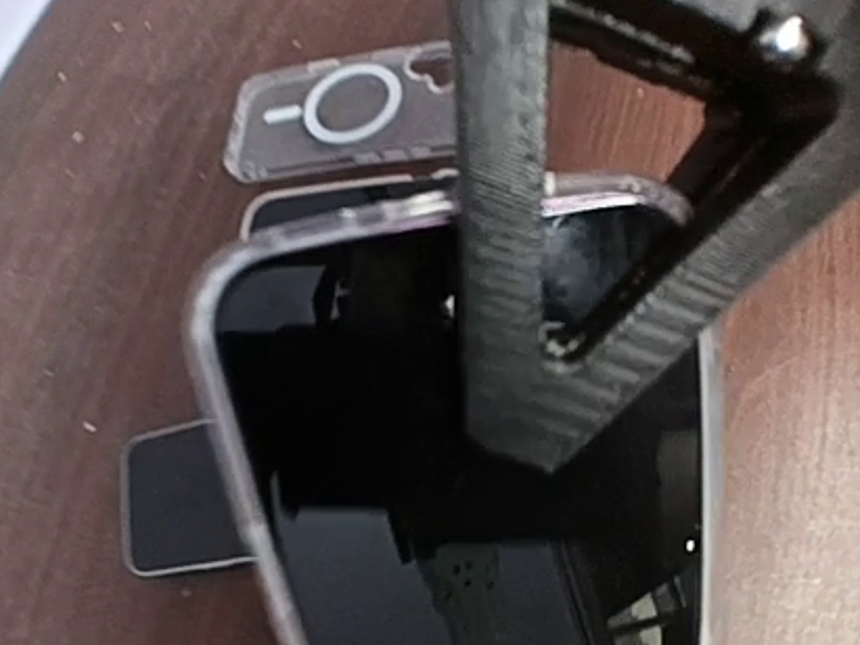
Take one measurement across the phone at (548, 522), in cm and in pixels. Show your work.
Actual size ≈ 7.3 cm
Edge pixels: (265, 582), (711, 488)
Apparent size = √((711 - 265)² + (582 - 488)²) = 456 px
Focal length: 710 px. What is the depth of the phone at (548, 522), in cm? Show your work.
Depth = focal length × actual size / apparent size = 710 × 7.3 / 456 = 11.4 cm
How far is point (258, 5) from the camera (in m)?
0.423
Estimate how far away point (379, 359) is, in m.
0.098
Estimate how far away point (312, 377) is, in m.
0.099
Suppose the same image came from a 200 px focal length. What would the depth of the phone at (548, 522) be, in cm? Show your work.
Depth = focal length × actual size / apparent size = 200 × 7.3 / 456 = 3.2 cm
